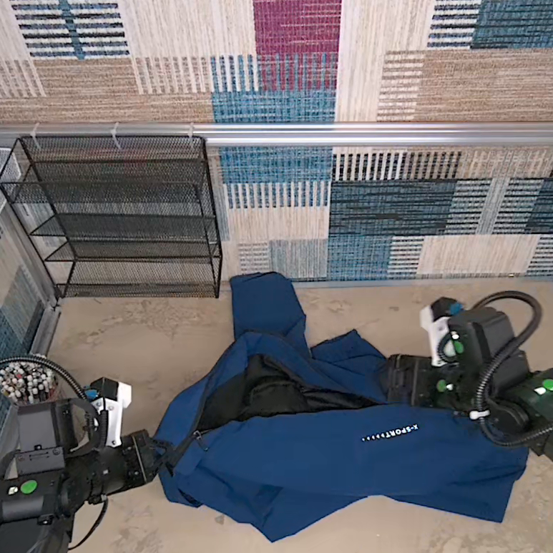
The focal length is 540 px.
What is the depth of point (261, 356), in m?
1.01
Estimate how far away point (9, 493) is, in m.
0.53
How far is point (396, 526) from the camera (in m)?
0.90
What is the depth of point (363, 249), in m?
1.20
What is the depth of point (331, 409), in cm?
97.8
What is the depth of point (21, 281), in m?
1.16
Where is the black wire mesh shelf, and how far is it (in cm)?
(108, 216), 111.9 cm
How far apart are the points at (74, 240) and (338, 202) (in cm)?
55.7
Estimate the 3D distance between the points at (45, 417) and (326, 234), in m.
0.74
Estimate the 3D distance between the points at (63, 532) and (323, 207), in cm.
79.8
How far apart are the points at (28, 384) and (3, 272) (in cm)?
35.3
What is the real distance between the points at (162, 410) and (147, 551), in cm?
23.5
